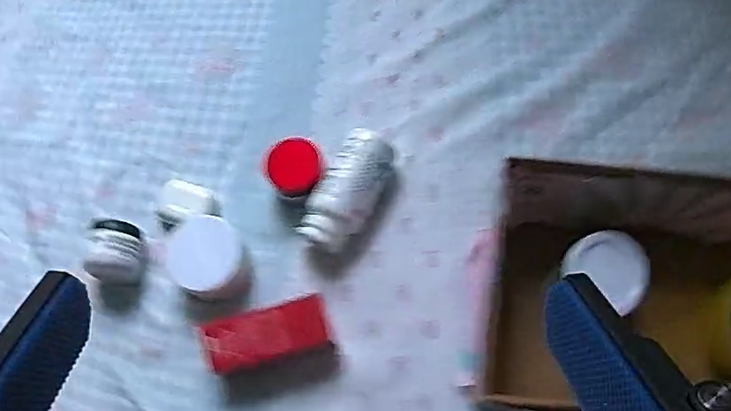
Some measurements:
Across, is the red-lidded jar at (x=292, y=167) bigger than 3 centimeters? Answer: Yes
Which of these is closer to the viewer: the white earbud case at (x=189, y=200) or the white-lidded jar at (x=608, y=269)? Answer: white-lidded jar
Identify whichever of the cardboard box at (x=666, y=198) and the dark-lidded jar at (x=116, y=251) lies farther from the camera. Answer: dark-lidded jar
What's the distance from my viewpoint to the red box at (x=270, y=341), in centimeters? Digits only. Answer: 39.5
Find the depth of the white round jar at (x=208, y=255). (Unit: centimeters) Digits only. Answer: 44.0
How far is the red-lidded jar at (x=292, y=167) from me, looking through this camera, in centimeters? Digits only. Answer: 47.4
